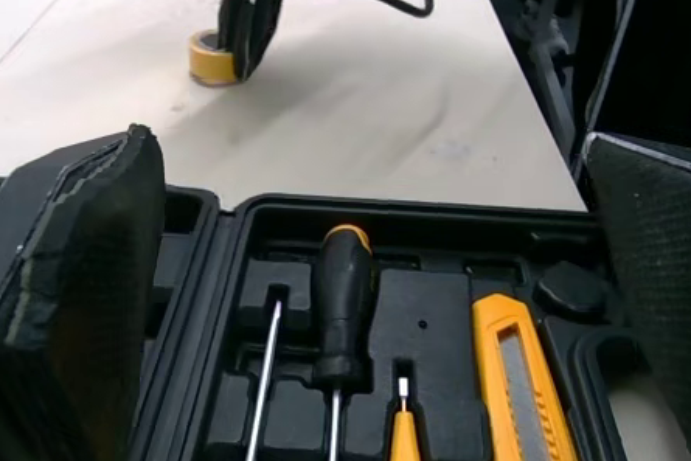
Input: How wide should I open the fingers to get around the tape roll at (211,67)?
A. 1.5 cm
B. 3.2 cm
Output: B
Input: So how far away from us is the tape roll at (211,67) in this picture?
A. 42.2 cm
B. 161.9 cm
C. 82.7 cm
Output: A
